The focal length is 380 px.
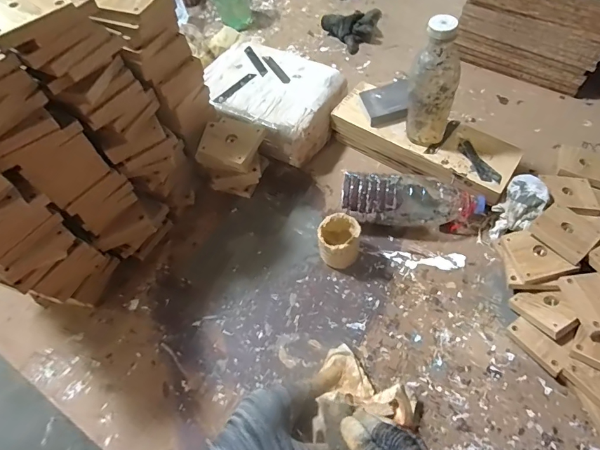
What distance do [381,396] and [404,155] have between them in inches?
15.69

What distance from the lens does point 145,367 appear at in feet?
1.887

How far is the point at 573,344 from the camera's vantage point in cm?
49.3

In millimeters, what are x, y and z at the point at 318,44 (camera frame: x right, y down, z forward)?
(49, -450, 936)

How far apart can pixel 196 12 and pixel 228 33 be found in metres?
0.303

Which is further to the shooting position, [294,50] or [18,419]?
[18,419]

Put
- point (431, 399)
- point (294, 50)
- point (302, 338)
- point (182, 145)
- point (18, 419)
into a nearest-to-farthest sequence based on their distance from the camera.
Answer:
1. point (431, 399)
2. point (302, 338)
3. point (182, 145)
4. point (294, 50)
5. point (18, 419)

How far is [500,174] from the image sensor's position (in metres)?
0.609

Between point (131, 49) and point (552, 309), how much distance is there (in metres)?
0.671

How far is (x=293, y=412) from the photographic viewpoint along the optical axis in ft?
1.194

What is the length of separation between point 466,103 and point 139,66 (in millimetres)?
632

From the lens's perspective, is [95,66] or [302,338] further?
[302,338]

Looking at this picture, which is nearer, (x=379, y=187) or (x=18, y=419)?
(x=379, y=187)

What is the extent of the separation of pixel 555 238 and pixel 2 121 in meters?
0.713

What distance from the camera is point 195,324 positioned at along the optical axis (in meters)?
0.604

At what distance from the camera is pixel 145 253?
678mm

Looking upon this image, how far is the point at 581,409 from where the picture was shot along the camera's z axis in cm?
49.3

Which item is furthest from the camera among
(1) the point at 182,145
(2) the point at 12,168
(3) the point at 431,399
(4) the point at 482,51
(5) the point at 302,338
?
(4) the point at 482,51

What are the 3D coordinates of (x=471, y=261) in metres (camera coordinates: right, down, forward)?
(0.288, 0.060, 0.620)

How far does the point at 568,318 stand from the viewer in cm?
50.4

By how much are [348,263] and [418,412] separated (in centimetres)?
23.5

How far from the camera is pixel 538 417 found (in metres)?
0.497

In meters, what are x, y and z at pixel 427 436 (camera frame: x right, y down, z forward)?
(0.167, 0.274, 0.497)
